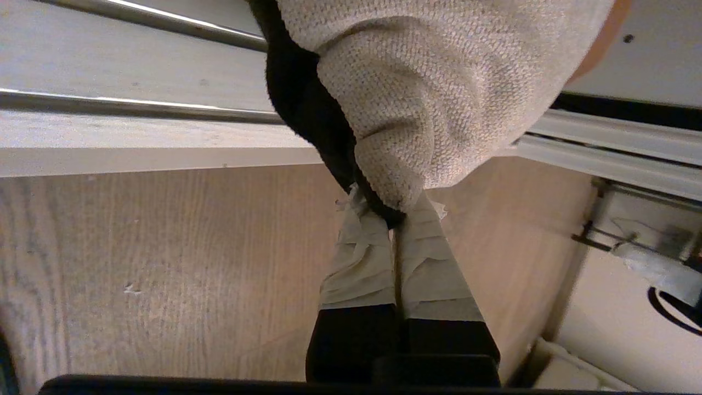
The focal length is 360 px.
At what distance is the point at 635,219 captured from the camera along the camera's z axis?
76.45 inches

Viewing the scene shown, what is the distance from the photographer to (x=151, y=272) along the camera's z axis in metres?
0.281

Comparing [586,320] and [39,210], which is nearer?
[39,210]

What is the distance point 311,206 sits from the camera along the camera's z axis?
397 mm

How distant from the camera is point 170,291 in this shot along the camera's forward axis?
29.7 cm

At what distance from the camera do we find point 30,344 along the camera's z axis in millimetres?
232

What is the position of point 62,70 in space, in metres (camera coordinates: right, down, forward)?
(-0.126, -0.057, 0.153)

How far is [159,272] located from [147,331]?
0.051 metres

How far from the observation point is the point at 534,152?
0.554 metres

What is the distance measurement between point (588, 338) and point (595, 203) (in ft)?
2.943

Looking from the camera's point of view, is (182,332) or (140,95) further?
(182,332)

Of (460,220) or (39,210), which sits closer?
(39,210)

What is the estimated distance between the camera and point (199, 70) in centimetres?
19.6

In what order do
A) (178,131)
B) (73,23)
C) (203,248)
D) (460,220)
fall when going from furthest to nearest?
1. (460,220)
2. (203,248)
3. (178,131)
4. (73,23)

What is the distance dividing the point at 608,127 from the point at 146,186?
0.511 meters

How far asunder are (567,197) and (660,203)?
0.774 meters

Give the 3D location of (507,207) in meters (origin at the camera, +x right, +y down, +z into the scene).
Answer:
(0.426, 0.015, 0.970)

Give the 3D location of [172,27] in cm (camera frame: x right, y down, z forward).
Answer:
(-9.2, -8.9, 18.1)

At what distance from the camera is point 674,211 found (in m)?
1.818

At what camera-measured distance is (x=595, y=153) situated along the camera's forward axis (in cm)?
49.0

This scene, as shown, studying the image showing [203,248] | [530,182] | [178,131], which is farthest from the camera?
[530,182]

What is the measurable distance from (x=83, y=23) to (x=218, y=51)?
63 millimetres

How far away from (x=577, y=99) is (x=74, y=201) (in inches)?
22.74
